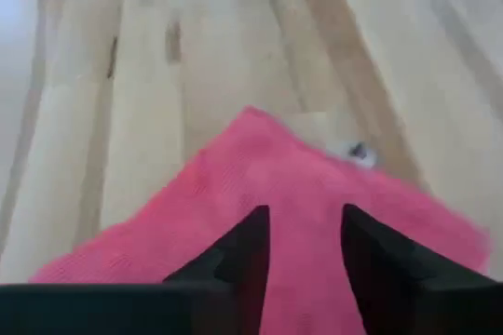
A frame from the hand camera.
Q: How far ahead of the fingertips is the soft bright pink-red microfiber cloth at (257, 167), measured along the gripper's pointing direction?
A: 0.070 m
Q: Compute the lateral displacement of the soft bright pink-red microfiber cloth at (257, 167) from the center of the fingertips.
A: 0.023 m to the left
